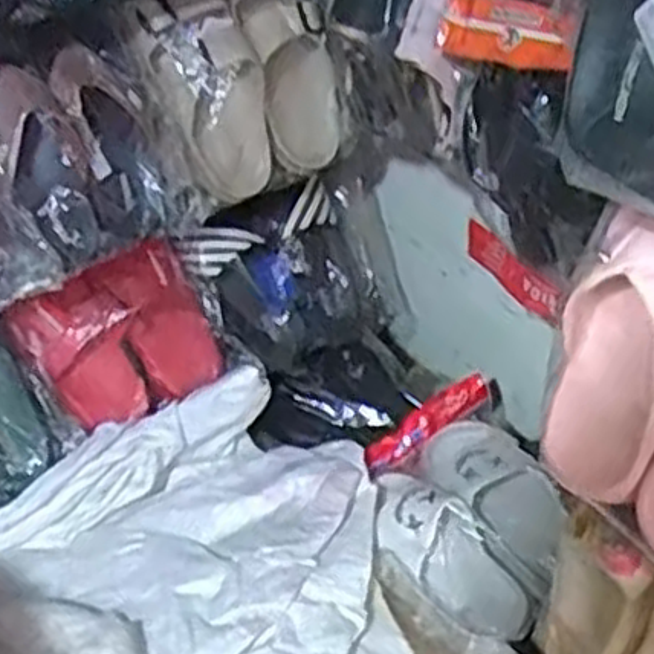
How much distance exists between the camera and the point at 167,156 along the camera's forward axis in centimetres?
104.3

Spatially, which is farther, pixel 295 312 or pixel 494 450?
pixel 295 312

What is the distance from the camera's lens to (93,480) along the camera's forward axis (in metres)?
1.081

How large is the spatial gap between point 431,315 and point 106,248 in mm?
542

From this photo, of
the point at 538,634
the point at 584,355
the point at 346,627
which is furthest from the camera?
the point at 346,627

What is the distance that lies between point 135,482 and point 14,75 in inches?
17.05

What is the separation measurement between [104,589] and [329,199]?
0.525 metres

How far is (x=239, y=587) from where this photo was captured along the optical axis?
38.11 inches

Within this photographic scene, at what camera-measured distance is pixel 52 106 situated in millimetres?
952

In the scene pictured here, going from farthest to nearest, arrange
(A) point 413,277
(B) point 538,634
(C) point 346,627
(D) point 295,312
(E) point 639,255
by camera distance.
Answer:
(A) point 413,277
(D) point 295,312
(C) point 346,627
(B) point 538,634
(E) point 639,255

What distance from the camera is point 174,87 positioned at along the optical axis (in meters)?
1.030

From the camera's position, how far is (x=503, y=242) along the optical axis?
96.9 cm

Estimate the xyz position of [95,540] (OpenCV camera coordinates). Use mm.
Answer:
(-247, 228, 1074)

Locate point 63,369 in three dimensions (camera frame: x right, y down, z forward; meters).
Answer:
(-0.285, 0.046, 1.095)

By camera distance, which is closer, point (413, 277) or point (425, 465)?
point (425, 465)

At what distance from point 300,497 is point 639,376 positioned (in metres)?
0.508

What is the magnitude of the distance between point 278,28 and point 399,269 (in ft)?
1.459

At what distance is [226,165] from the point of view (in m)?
1.063

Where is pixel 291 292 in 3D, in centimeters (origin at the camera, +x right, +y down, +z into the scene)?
(-4.3, -4.1, 120.5)

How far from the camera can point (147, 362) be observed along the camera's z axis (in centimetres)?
113.0

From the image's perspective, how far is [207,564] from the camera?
1004 mm

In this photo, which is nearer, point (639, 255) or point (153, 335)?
point (639, 255)

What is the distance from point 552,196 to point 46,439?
1.953 feet
